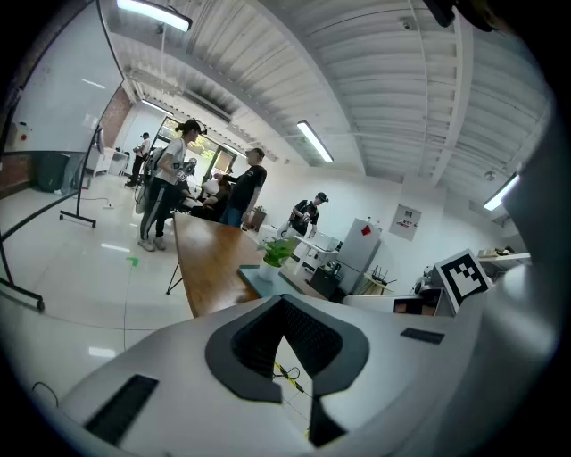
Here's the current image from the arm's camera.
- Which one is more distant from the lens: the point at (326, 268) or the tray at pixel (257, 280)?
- the point at (326, 268)
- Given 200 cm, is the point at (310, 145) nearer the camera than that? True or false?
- false
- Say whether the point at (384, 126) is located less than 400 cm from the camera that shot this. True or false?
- true
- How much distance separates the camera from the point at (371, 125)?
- 172 cm
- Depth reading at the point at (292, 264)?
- 336 cm
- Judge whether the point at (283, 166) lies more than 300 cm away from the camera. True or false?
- true
